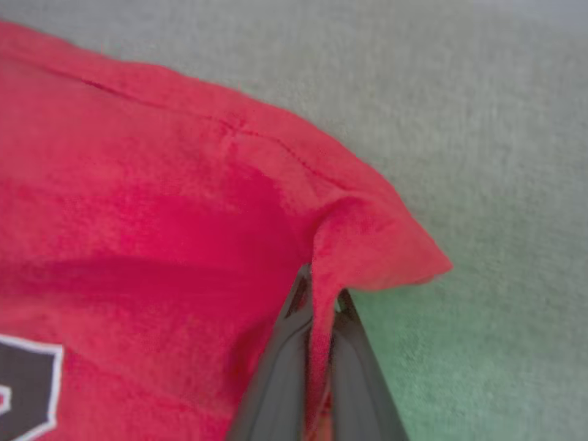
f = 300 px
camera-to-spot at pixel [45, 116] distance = 12.2cm
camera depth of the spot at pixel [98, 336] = 10.7cm
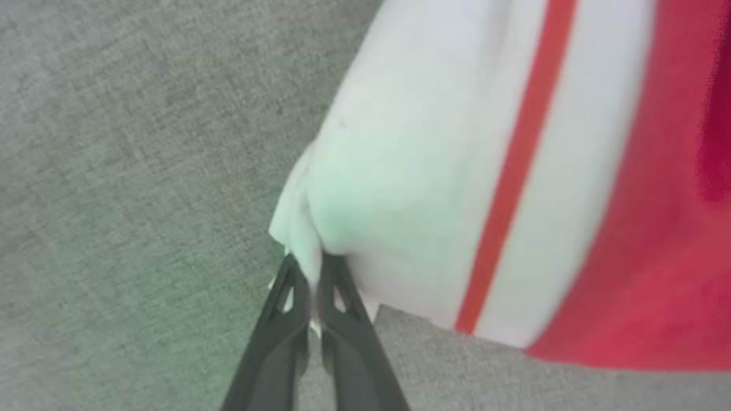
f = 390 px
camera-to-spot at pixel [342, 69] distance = 9.5cm
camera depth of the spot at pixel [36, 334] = 11.3cm
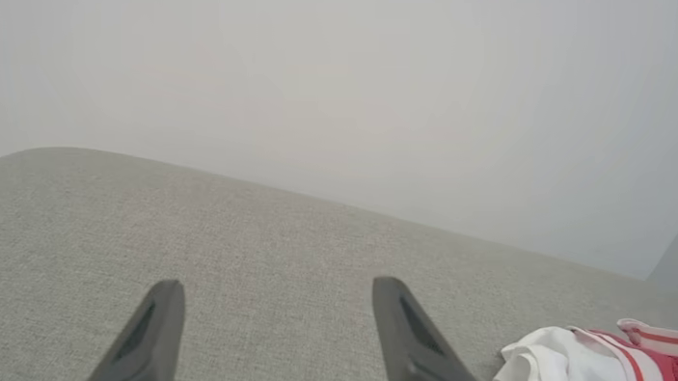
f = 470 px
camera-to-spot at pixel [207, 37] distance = 63.7cm
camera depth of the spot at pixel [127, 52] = 64.4cm
